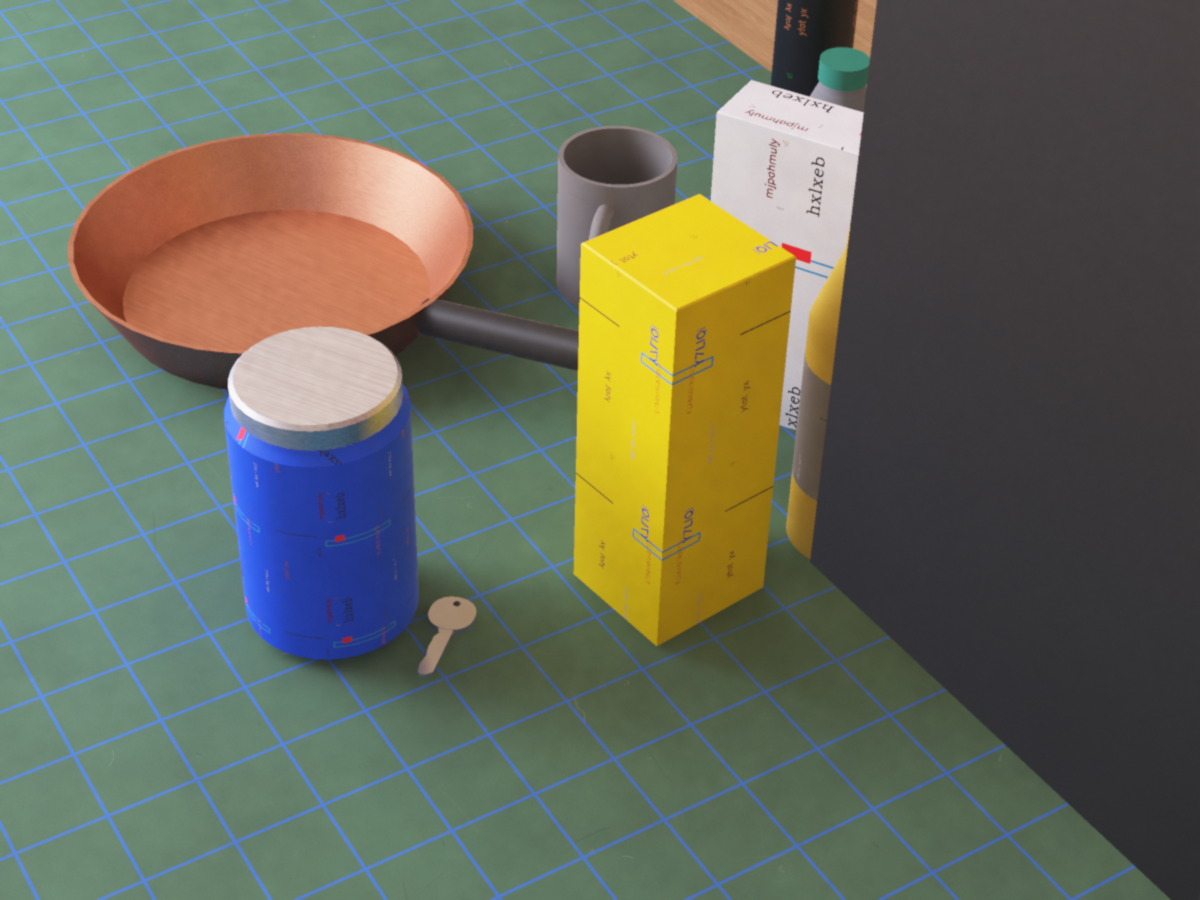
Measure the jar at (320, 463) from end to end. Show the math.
Physical size ≈ 16.3 cm
Opposite edges: (312, 327), (332, 658)
Size in the image = √((332 - 312)² + (658 - 327)²) = 332 px
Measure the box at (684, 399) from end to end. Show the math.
Physical size ≈ 22.0 cm
Opposite edges: (679, 633), (689, 198)
Size in the image = √((689 - 679)² + (633 - 198)²) = 435 px
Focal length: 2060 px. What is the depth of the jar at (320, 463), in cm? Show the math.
Distance = focal length × physical size / size in the image = 2060 × 16.3 / 332 = 101.1 cm
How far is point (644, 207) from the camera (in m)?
1.209
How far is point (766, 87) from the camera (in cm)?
109.5
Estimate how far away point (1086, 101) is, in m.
0.649
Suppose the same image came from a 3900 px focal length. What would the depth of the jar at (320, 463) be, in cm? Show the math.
Distance = focal length × physical size / size in the image = 3900 × 16.3 / 332 = 191.5 cm
